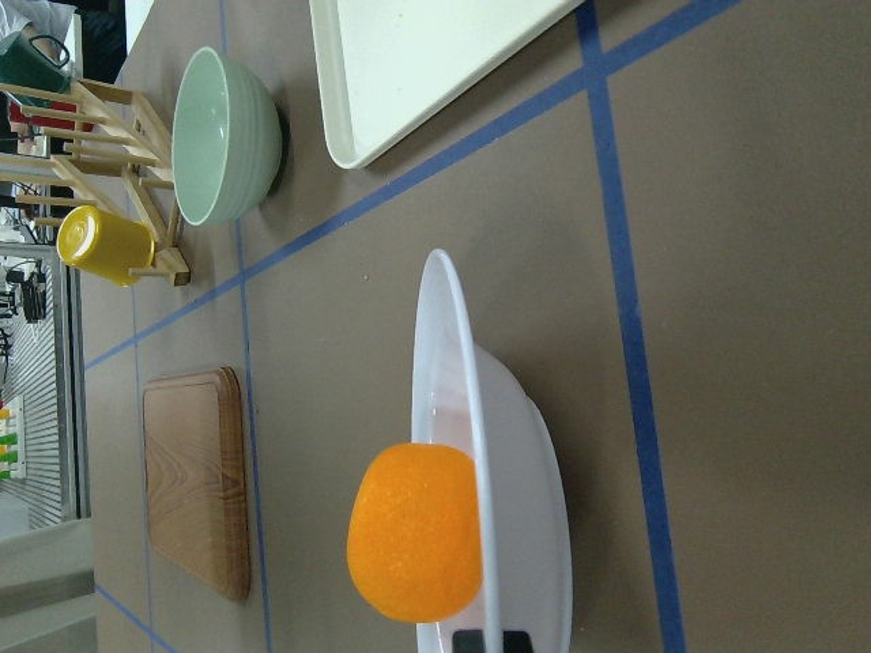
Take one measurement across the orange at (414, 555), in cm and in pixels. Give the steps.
Physical span ≈ 6.1 cm
Edges: (414, 444), (414, 621)
Span in pixels = 621 - 444 = 177 px
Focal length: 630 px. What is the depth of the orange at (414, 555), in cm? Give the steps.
Distance from the camera = focal length * physical span / span in pixels = 630 * 6.1 / 177 = 21.7 cm
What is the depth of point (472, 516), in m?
0.215
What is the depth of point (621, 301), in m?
0.255
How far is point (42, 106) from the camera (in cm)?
75.1
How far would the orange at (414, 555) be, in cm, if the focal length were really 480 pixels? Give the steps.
Distance from the camera = focal length * physical span / span in pixels = 480 * 6.1 / 177 = 16.5 cm
